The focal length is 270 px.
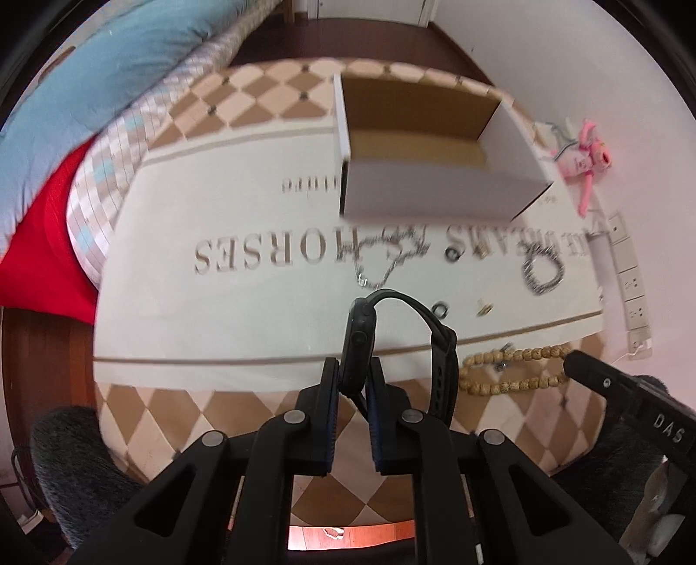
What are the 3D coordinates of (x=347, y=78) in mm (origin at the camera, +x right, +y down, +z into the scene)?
(-2, -195, 182)

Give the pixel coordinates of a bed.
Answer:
[87,87]

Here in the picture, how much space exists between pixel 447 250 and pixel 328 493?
22.2cm

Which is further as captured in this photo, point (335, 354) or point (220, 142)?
point (220, 142)

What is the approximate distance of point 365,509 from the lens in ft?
0.52

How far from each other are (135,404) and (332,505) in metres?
0.19

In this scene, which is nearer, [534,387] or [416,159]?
[534,387]

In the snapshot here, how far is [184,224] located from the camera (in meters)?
0.21

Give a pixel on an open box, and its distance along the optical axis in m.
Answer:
(435, 191), 0.185 m

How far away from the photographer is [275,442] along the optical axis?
67mm

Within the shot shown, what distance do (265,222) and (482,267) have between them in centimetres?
19.4

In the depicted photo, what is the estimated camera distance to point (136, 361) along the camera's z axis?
0.568 feet

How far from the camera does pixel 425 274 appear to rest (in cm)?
21.1

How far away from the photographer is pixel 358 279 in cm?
20.6

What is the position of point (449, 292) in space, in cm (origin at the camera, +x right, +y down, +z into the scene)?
(8.1, -0.2, 20.9)

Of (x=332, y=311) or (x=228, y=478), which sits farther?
(x=332, y=311)

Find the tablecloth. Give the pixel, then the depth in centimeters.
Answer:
(260, 313), 19.3 centimeters

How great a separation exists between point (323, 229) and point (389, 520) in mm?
250

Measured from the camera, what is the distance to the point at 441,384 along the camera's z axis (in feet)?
0.38

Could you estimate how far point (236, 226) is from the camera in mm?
210

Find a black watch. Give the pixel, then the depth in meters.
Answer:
(360, 343), 0.102 meters

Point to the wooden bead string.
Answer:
(513, 370)
